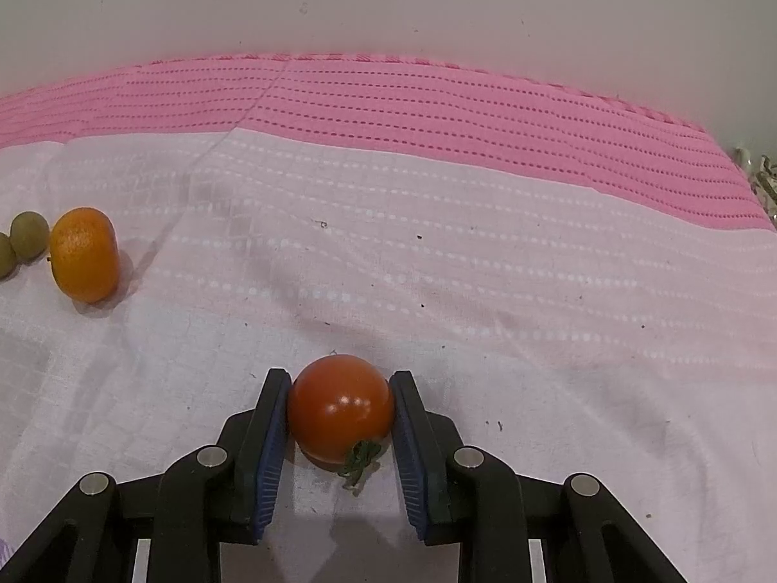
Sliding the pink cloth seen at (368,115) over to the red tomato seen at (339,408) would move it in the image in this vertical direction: down.
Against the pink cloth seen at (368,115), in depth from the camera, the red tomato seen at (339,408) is closer.
